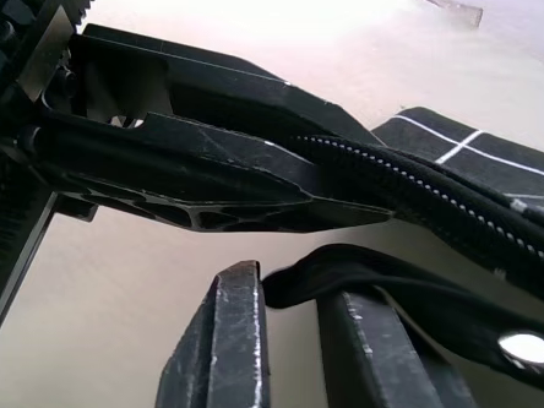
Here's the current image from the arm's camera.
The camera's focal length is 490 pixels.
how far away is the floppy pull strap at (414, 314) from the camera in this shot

Approximately 0.078 metres

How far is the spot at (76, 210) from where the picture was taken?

Approximately 0.117 metres

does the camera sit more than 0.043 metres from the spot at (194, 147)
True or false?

True

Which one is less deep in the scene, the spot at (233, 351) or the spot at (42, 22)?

The spot at (233, 351)

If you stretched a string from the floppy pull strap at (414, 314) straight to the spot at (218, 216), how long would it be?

Approximately 0.043 metres

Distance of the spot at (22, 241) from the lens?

Approximately 0.102 metres

